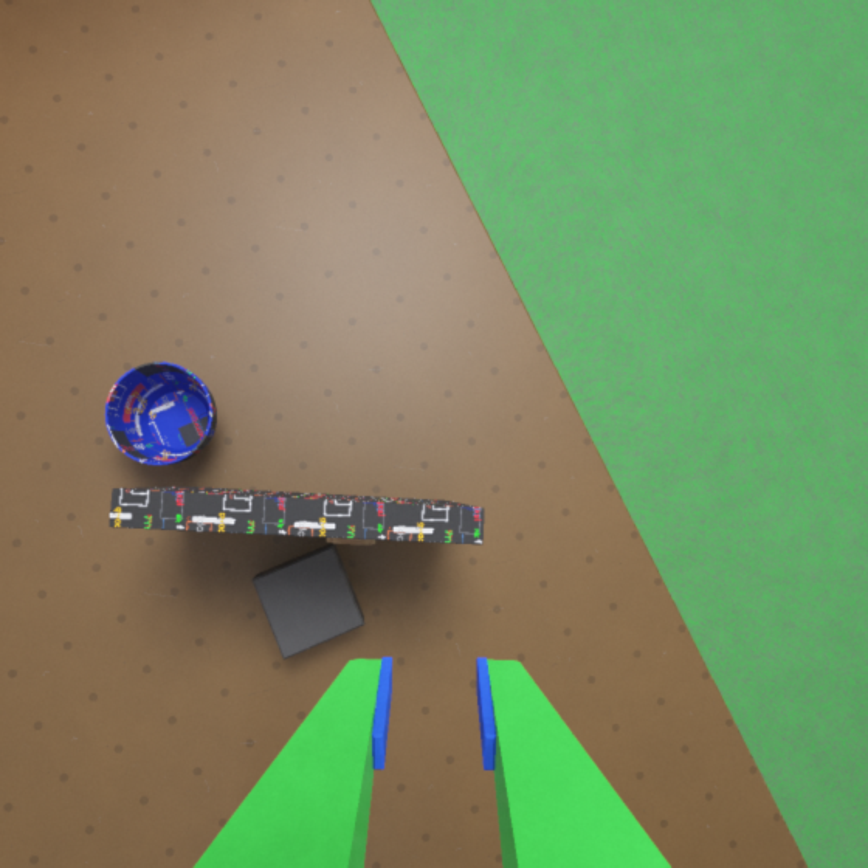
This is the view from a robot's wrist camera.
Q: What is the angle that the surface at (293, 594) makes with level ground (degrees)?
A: 0°
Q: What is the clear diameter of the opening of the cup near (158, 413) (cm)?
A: 6.7 cm
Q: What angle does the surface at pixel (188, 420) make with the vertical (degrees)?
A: 90°
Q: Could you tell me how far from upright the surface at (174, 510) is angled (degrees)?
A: 90°
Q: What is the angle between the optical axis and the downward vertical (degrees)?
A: 7°
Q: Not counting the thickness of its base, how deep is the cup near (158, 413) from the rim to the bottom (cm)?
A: 5.5 cm
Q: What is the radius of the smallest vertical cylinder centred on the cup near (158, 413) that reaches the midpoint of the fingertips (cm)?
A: 16.8 cm
